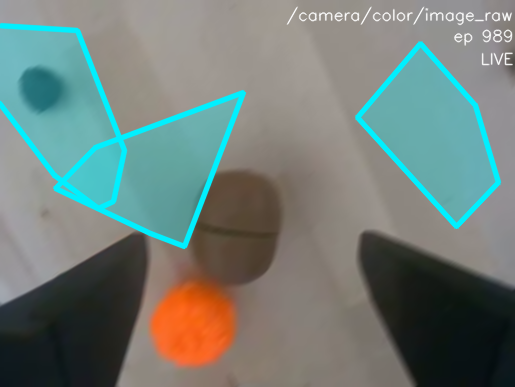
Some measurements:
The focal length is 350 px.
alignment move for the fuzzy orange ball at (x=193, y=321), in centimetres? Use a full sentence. Centering the claw on the fuzzy orange ball at (x=193, y=321) means moving it 3 cm left and 8 cm down.
